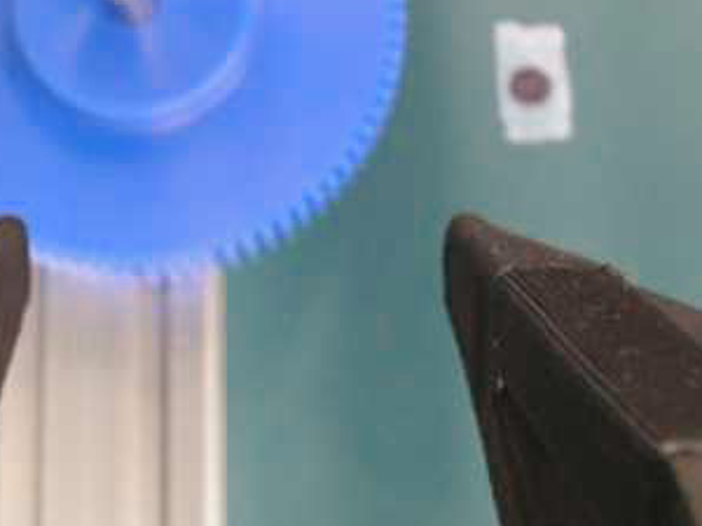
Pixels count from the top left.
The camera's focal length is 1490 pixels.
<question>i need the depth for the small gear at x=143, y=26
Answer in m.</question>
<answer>Around 0.321 m</answer>
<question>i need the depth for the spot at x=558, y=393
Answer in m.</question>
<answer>Around 0.119 m</answer>
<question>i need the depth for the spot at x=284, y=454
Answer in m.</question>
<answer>Around 0.364 m</answer>
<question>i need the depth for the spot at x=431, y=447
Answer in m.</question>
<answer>Around 0.366 m</answer>
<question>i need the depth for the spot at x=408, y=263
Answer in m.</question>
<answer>Around 0.374 m</answer>
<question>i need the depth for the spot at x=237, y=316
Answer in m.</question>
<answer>Around 0.371 m</answer>
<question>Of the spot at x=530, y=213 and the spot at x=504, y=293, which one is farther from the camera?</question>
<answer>The spot at x=530, y=213</answer>
